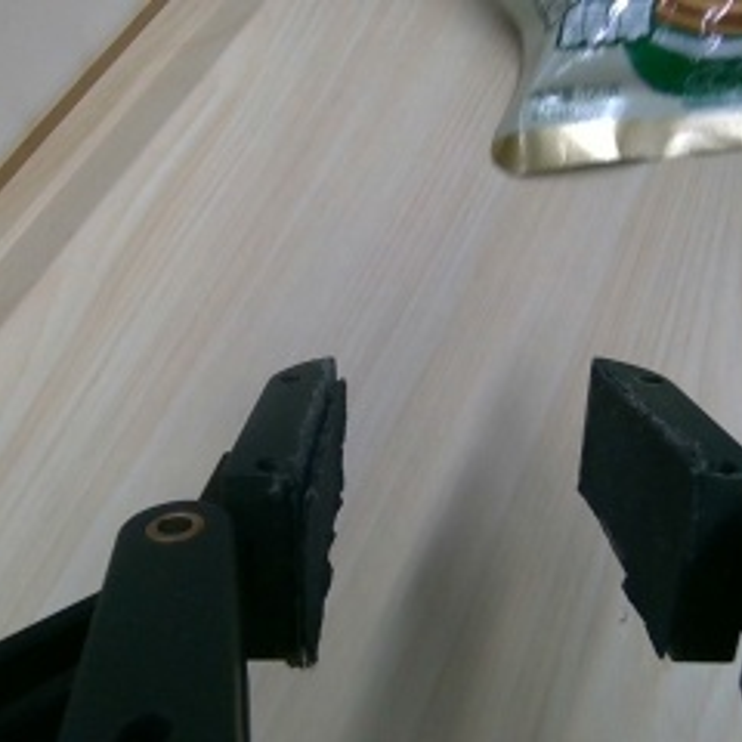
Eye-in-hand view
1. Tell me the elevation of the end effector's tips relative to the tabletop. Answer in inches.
I'd estimate 1.5 inches.
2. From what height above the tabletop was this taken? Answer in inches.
It's 5.7 inches up.
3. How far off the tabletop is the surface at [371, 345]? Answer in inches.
Its height is 0.0 inches.
